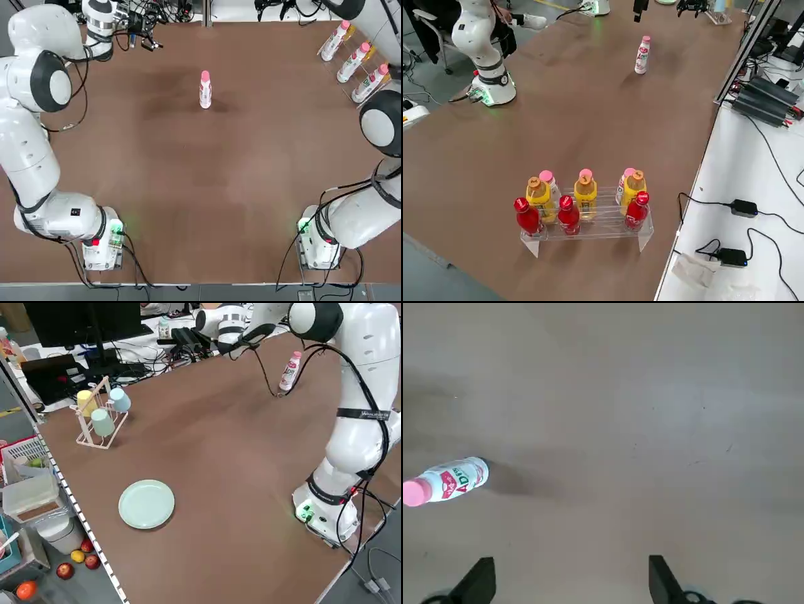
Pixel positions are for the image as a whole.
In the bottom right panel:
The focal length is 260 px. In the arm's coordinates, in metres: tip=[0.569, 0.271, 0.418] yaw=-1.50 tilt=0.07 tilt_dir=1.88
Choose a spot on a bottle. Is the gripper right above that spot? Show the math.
Bottle: pixel (444, 481)
Spot straight below the gripper: (598, 466)
Gap right in the image ~ -0.243 m
Gap up in the image ~ -0.003 m
Image right, in the arm's axes = (cos(yaw), sin(yaw)) = (cos(-1.50), sin(-1.50)) = (0.071, -0.997)
Image up, in the arm's axes = (-sin(yaw), cos(yaw)) = (0.997, 0.071)
Move = gap right * image right + gap up * image up = -0.243 * (0.071, -0.997) + (-0.003) * (0.997, 0.071) = (-0.020, 0.242) m
New position = tip + move = (0.569, 0.271) + (-0.020, 0.242) = (0.549, 0.513) m
Distance to move = sqrt((-0.020)**2 + 0.242**2) = 0.243 m
Lined up (within 0.02 m)? 0.243 >= 0.02, so no
